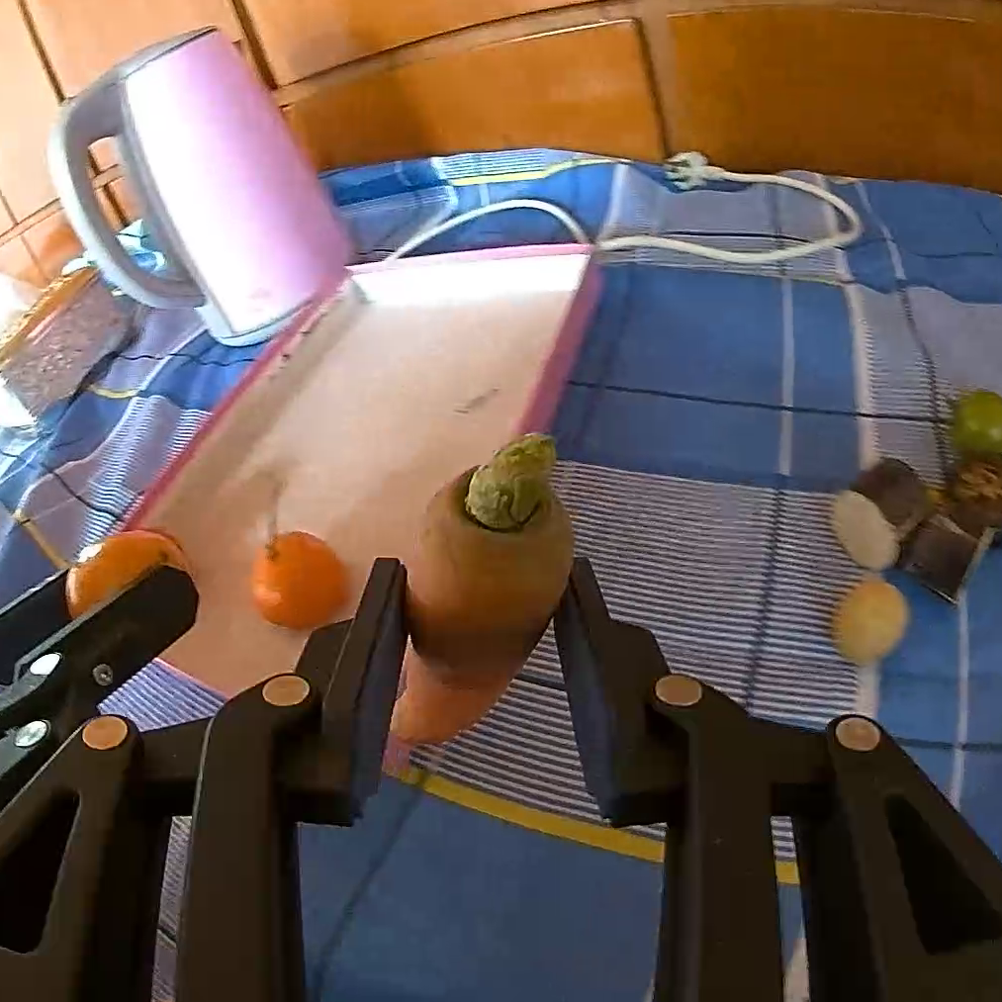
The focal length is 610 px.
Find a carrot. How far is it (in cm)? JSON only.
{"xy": [484, 583], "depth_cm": 10.2}
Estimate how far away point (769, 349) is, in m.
0.287
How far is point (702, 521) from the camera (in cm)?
22.8
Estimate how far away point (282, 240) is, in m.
0.416
